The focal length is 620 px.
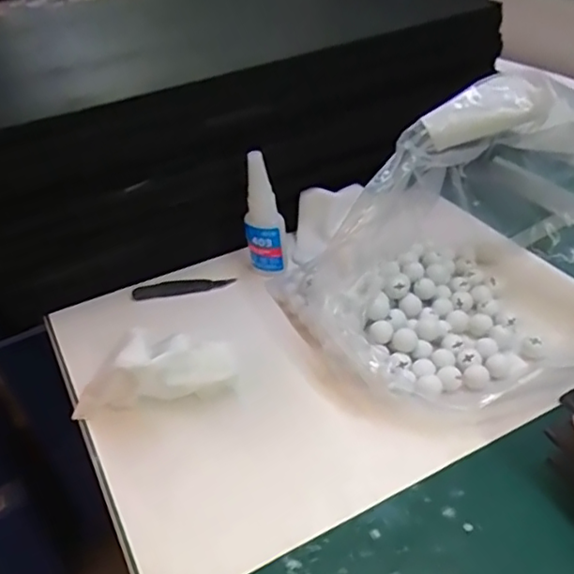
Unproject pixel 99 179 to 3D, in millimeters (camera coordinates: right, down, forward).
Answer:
(-139, -80, 458)

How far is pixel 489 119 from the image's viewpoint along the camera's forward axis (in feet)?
1.37

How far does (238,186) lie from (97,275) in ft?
0.46

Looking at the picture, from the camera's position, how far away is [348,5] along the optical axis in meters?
1.00

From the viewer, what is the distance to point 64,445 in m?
1.04

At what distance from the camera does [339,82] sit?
0.53 metres

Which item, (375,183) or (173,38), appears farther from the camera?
(173,38)

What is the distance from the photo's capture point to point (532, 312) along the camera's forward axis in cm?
46.8

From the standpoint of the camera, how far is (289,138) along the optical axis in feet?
1.74

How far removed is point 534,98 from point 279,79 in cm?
19.4

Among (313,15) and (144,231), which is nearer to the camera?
(144,231)

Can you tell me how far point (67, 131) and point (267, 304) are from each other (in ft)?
0.66

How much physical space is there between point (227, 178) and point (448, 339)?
0.22 metres

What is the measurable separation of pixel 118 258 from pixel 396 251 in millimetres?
227

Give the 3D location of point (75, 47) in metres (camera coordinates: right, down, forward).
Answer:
(-0.216, -0.245, 0.633)

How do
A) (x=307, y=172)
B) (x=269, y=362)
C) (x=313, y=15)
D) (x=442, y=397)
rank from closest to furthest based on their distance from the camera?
(x=442, y=397) < (x=269, y=362) < (x=307, y=172) < (x=313, y=15)

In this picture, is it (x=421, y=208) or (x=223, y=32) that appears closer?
(x=421, y=208)

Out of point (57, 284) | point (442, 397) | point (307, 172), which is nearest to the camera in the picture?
point (442, 397)

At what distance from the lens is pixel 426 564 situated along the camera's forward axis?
0.32 meters

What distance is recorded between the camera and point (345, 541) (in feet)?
1.10

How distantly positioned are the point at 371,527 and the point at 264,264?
257 mm

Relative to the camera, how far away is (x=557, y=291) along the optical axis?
1.537ft

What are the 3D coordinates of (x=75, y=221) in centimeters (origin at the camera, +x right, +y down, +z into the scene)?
(-16.0, -4.9, 46.5)
